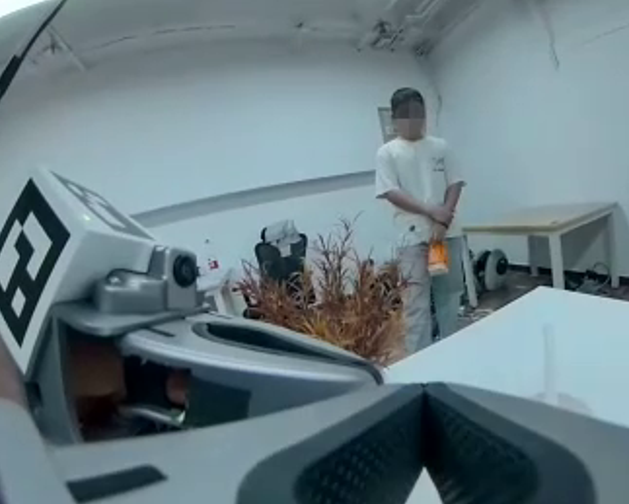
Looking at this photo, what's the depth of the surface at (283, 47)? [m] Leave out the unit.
3.09
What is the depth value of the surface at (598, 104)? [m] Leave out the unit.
1.44
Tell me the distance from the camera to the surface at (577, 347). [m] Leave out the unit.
0.36
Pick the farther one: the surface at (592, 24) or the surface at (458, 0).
surface at (458, 0)
